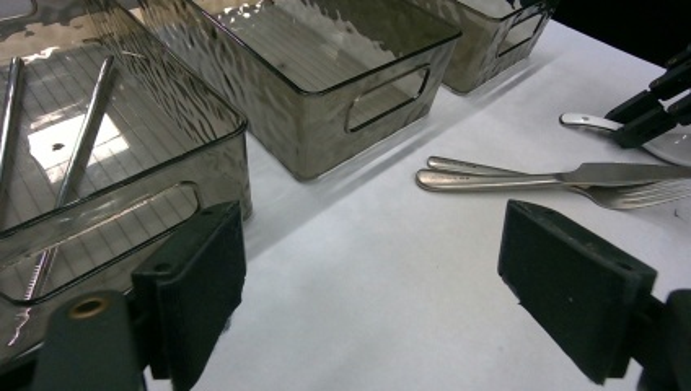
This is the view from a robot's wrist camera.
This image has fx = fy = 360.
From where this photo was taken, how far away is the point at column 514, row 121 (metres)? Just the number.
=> 0.334
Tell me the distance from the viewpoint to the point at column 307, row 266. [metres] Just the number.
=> 0.214
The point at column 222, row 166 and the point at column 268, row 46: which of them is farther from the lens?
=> point at column 268, row 46
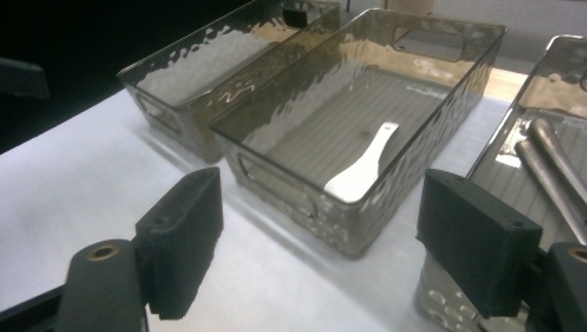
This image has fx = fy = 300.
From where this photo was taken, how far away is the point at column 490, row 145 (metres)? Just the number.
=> 0.194
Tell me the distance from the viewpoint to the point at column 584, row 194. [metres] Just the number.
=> 0.237
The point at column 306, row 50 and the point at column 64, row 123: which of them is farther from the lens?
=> point at column 64, row 123
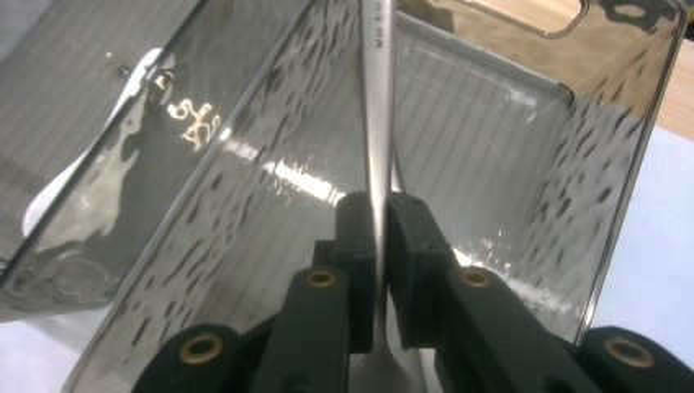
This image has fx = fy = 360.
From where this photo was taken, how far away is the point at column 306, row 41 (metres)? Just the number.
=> 0.170
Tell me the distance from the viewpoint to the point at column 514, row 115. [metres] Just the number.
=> 0.228
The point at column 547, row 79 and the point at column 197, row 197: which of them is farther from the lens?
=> point at column 547, row 79
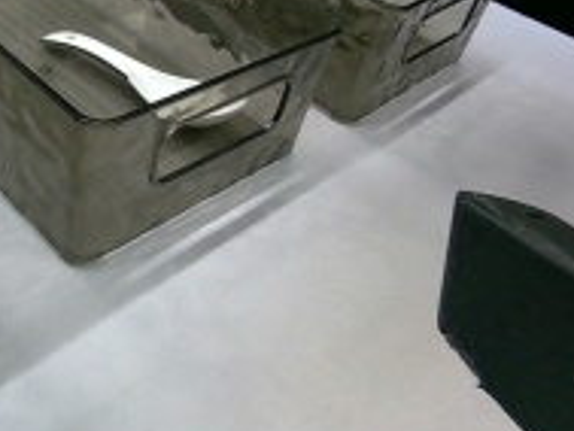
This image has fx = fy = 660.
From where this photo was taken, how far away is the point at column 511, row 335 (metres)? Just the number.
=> 0.089
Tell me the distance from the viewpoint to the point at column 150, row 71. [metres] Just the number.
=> 0.358
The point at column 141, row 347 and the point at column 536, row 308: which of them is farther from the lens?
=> point at column 141, row 347
